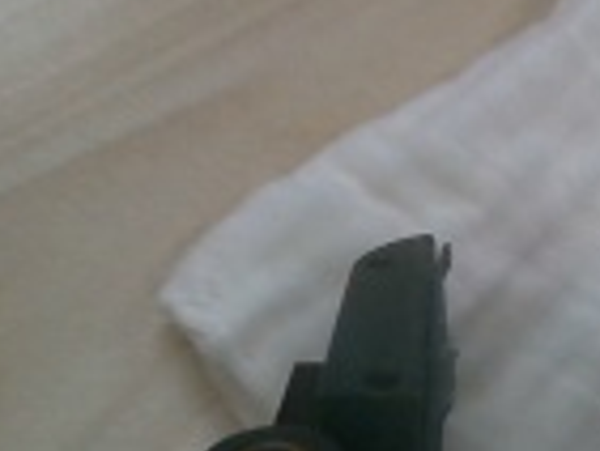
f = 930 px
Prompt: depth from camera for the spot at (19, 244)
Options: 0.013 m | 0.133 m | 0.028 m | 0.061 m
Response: 0.133 m

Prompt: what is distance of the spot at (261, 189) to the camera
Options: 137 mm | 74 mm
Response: 137 mm

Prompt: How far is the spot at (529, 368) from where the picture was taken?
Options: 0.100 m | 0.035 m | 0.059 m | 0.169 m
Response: 0.100 m

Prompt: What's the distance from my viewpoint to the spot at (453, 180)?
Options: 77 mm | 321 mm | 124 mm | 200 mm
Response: 124 mm

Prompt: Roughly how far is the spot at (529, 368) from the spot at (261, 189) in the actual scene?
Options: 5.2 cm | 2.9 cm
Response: 5.2 cm

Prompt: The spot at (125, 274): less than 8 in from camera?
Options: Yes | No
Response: Yes

